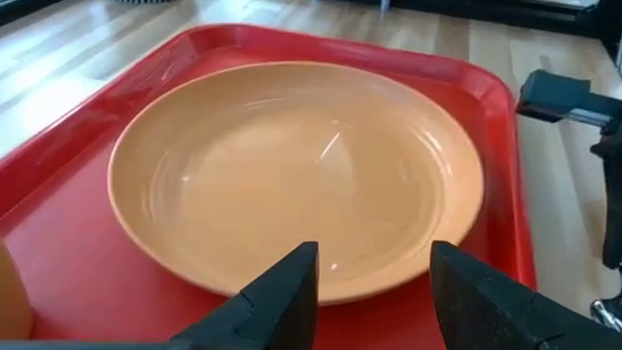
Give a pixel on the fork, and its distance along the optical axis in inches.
This photo doesn't show any fork.
At which pixel can you see the plate, and how far away, in inches?
(296, 176), 12.4 inches
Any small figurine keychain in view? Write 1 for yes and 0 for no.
0
